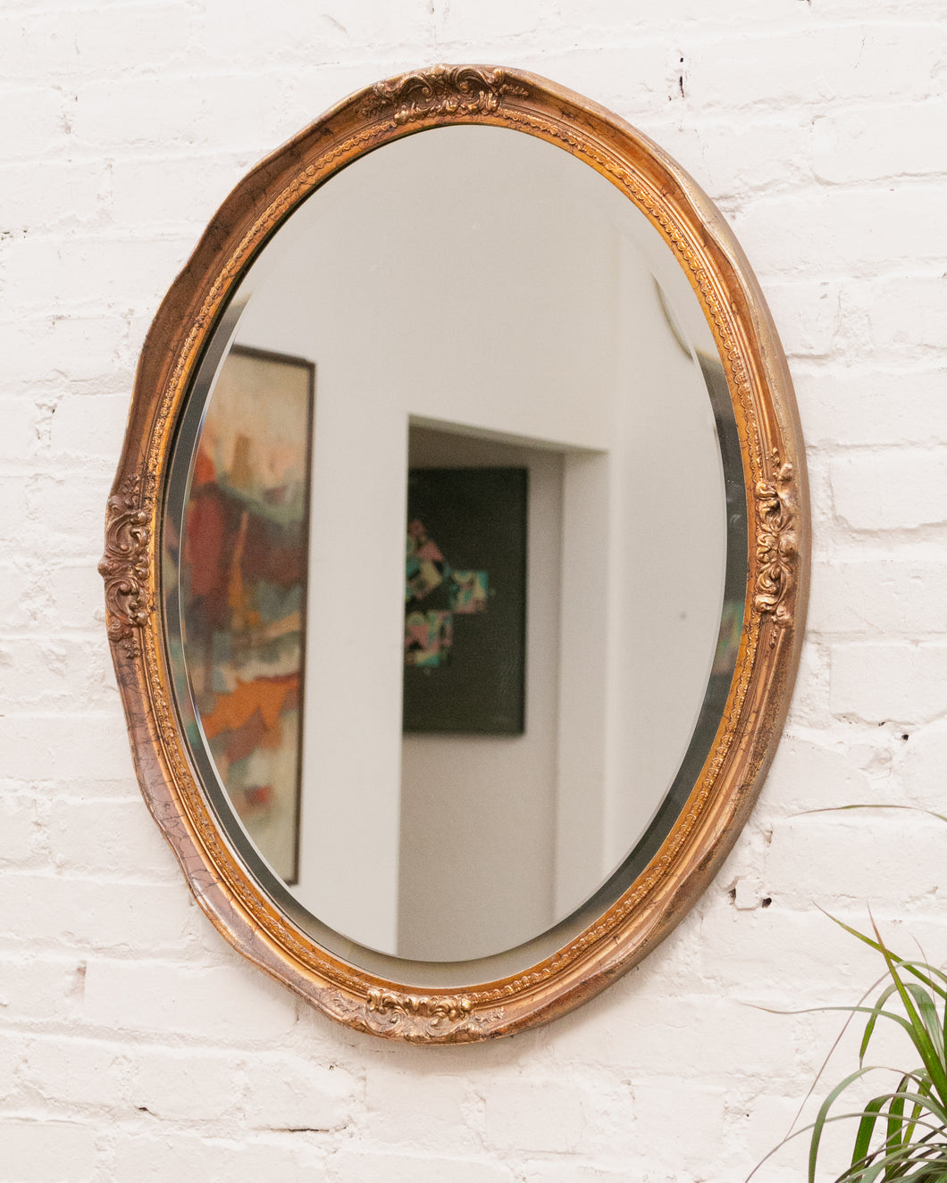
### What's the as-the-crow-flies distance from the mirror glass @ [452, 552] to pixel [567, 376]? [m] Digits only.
0.16

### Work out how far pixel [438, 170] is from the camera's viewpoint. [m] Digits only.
1.54

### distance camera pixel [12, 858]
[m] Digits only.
1.64

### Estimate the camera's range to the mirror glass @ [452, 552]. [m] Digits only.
1.50

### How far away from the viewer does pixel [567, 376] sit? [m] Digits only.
1.48

